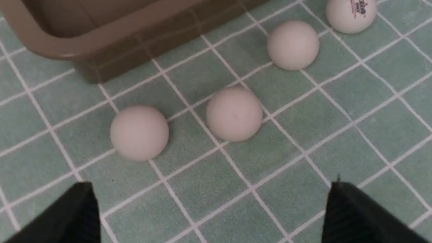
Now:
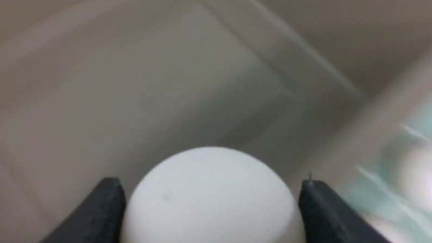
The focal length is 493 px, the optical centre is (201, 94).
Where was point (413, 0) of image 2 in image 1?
out of view
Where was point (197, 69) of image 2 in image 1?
out of view
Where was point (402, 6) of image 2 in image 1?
out of view
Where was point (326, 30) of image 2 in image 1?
out of view
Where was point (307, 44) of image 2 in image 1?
out of view
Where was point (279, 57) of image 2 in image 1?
out of view
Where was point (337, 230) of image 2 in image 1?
on the gripper
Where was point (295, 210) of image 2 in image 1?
on the gripper
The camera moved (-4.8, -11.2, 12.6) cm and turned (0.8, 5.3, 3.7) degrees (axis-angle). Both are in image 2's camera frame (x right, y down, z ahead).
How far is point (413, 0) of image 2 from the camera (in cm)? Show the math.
Match in image 1: out of view, so can't triangulate
Depth ≈ 26.6 cm
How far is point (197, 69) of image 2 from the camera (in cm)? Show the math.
Match in image 1: out of view, so can't triangulate
Depth ≈ 33.1 cm
